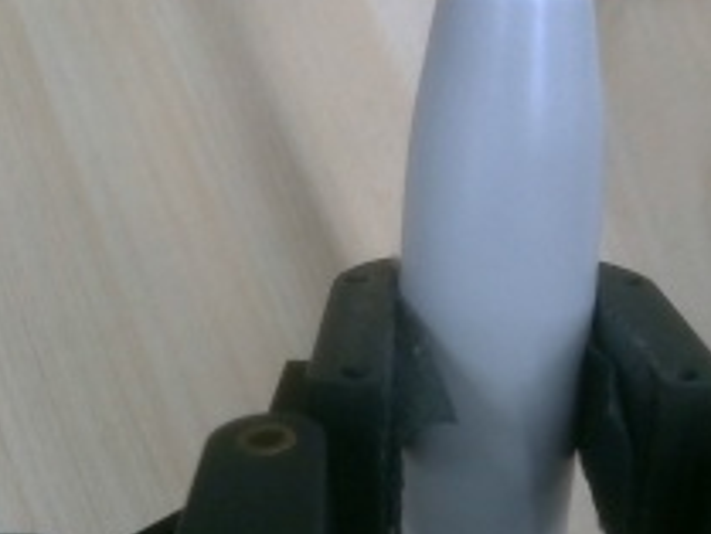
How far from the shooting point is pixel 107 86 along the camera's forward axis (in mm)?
185

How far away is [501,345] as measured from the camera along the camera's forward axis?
85mm

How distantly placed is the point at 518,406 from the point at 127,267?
11.9cm

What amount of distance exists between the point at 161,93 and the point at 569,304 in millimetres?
132

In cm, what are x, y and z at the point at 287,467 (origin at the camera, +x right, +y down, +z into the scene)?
(-0.6, 1.8, 6.6)

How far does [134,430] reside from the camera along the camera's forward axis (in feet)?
0.573

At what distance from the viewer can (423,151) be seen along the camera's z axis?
0.086 meters

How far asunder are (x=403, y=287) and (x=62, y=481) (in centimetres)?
11.7

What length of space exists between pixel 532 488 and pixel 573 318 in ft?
0.074

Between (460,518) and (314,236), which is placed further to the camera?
(314,236)

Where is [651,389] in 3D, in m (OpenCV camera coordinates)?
(0.030, 0.012, 0.073)

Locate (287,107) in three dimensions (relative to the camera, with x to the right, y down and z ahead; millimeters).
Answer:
(-16, -40, 185)

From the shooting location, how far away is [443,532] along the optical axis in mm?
96

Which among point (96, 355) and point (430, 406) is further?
point (96, 355)

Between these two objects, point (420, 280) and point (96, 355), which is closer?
point (420, 280)

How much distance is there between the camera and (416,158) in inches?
3.44

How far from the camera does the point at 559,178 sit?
81 mm

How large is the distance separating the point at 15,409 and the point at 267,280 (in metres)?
0.064

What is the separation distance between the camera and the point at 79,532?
172mm

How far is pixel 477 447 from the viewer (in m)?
0.090
